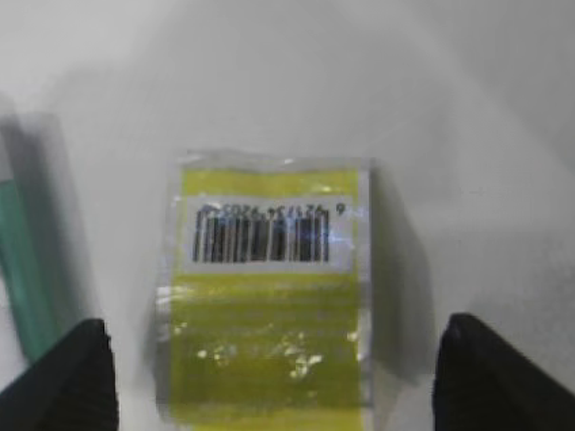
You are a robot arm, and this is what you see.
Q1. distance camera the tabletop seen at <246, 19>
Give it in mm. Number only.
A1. 124

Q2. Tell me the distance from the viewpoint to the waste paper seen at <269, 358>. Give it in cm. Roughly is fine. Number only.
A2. 12

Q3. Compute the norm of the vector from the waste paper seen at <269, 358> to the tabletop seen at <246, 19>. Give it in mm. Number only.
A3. 63

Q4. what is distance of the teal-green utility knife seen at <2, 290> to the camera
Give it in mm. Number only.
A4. 121

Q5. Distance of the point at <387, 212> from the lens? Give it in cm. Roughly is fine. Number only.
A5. 13

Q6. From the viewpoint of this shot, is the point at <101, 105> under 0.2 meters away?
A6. Yes.

